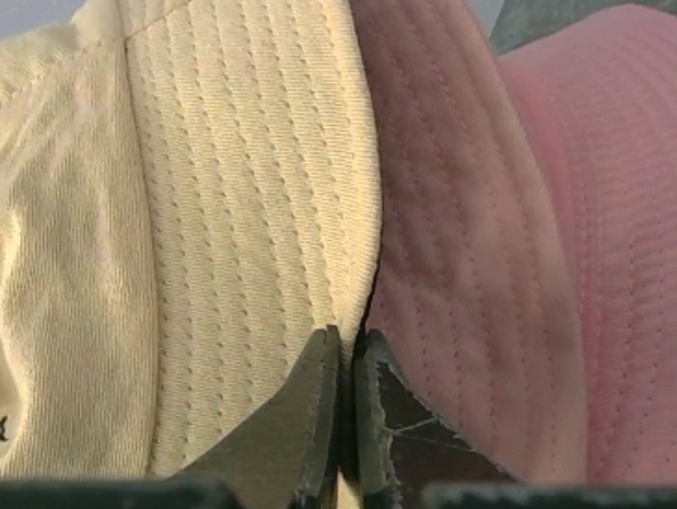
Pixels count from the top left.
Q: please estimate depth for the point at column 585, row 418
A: roughly 144 millimetres
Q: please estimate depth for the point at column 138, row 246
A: roughly 159 millimetres
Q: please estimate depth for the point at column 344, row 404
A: roughly 102 millimetres
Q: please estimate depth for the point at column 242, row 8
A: roughly 164 millimetres
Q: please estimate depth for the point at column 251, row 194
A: roughly 156 millimetres
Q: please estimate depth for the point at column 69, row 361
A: roughly 154 millimetres
